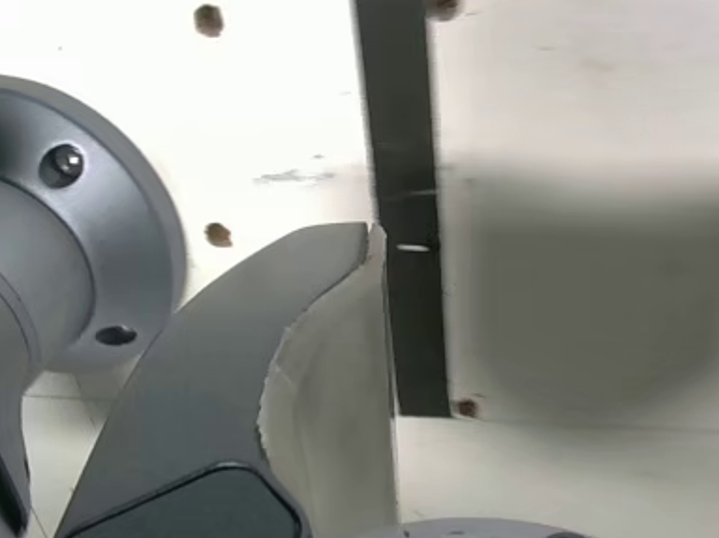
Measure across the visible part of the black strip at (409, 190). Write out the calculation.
True size ≈ 1.8 cm
Opposite edges: (374, 193), (436, 189)
Apparent size = sqrt((436 - 374)^2 + (193 - 189)^2) = 62 px
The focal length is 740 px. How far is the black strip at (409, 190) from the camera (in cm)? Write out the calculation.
Distance = focal length * true size / apparent size = 740 * 1.8 / 62 = 21.5 cm
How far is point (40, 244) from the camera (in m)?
0.206
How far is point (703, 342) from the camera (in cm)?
22.8
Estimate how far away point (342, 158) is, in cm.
21.5
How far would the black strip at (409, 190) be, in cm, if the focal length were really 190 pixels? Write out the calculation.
Distance = focal length * true size / apparent size = 190 * 1.8 / 62 = 5.5 cm
